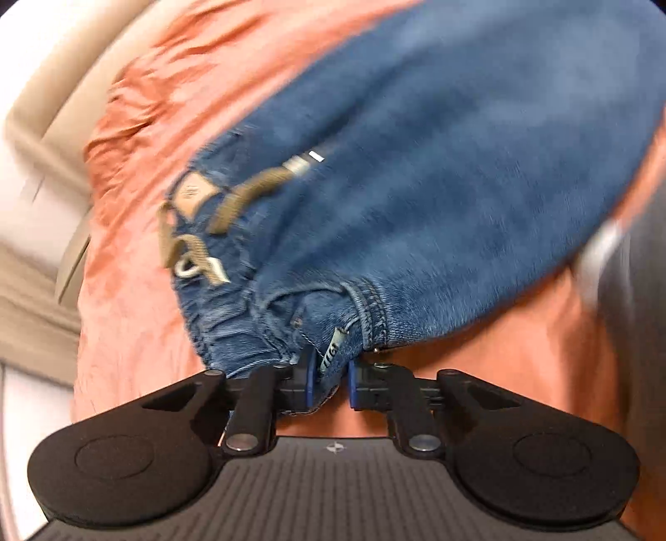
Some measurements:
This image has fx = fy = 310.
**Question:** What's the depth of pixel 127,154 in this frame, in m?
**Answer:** That's 0.715 metres.

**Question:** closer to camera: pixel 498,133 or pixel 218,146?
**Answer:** Pixel 498,133 is closer to the camera.

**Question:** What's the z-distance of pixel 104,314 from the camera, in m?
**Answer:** I'd say 0.335 metres.

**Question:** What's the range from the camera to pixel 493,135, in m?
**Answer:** Somewhere near 0.159 metres.

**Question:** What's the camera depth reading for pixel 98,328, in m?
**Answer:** Its depth is about 0.327 metres.

